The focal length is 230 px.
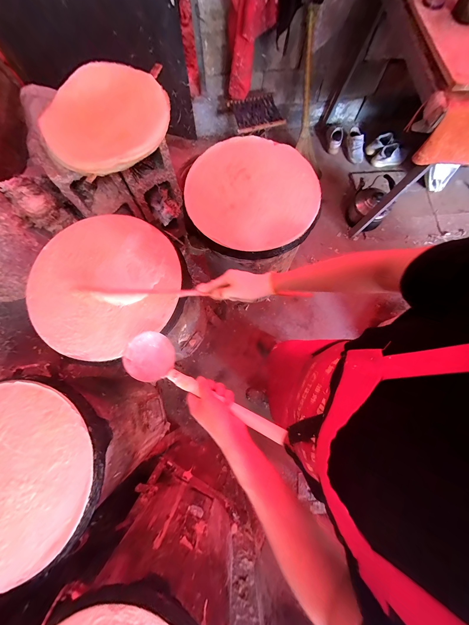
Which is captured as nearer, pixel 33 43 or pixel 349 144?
pixel 33 43

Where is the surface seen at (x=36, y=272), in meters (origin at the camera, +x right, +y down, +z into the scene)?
(-0.492, -0.099, 0.571)

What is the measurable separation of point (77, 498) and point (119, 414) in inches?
7.48

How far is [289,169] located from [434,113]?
606mm

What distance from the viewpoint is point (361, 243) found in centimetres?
152.6

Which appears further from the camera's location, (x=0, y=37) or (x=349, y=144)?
(x=349, y=144)

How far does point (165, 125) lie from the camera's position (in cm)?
71.1

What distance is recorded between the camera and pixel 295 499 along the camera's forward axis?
30.7 cm

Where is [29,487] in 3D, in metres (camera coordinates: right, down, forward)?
(-0.411, 0.350, 0.459)

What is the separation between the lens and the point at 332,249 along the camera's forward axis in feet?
4.83

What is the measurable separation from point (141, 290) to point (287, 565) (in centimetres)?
53.6

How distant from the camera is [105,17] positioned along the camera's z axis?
990 millimetres

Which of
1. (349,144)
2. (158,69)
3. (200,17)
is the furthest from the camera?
(349,144)

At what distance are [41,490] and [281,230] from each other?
30.99 inches

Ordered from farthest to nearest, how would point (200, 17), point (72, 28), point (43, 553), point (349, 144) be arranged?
1. point (349, 144)
2. point (200, 17)
3. point (72, 28)
4. point (43, 553)

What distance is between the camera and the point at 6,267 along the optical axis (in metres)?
0.76

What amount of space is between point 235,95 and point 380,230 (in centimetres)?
124.8

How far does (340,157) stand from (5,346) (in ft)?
7.79

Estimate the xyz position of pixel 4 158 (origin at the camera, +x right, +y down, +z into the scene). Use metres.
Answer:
(-1.260, -0.842, 1.257)

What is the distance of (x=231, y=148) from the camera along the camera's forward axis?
672 millimetres

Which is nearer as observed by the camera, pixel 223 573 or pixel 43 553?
pixel 43 553

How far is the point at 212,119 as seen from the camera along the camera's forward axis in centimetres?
162.9

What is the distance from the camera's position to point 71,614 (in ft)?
1.37
